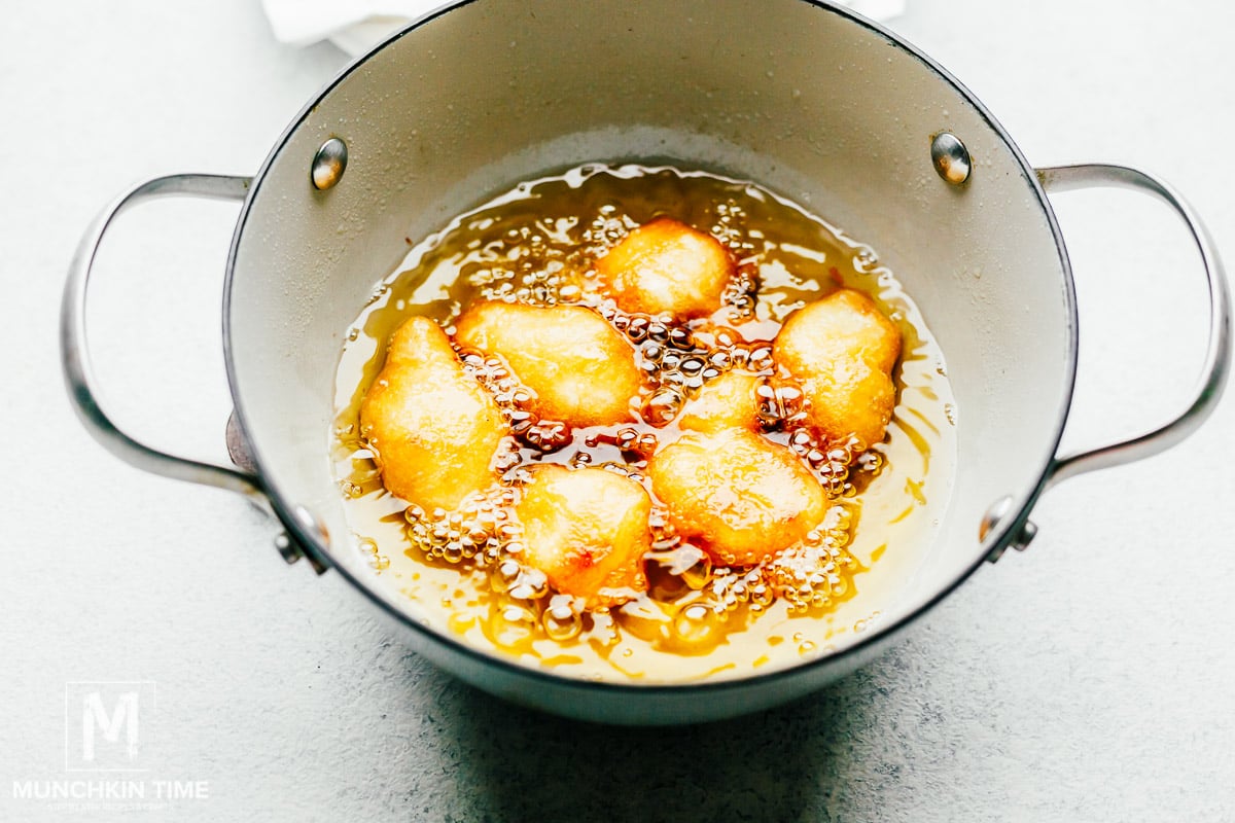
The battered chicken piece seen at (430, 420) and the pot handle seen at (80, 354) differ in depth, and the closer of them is the pot handle.
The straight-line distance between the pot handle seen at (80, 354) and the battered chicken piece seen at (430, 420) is 12.2 cm.
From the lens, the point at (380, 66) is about 57.7 cm away.
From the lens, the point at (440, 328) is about 60.4 cm away.
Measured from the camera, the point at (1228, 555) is 61.0 cm away.
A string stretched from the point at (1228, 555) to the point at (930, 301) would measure 13.6 cm.
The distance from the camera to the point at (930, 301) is 61.6 cm.
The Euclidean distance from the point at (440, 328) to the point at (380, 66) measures 9.1 cm.
